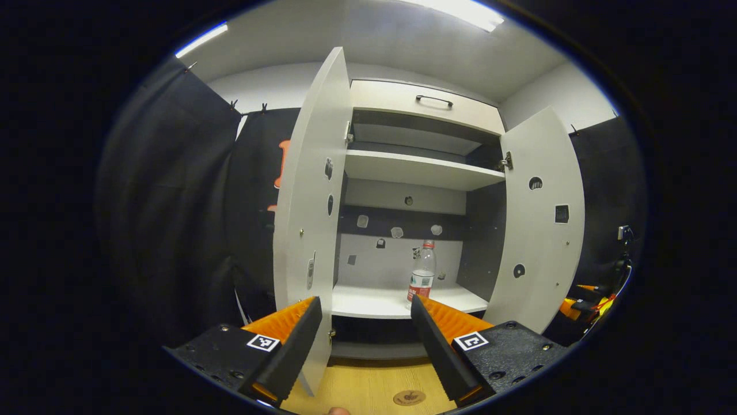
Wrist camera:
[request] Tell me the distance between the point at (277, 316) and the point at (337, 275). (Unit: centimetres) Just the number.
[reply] 56.0
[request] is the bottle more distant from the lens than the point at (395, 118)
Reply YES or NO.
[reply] NO
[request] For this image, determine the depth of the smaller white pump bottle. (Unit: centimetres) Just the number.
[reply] can't see any smaller white pump bottle
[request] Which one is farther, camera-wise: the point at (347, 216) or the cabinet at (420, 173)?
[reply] point at (347, 216)
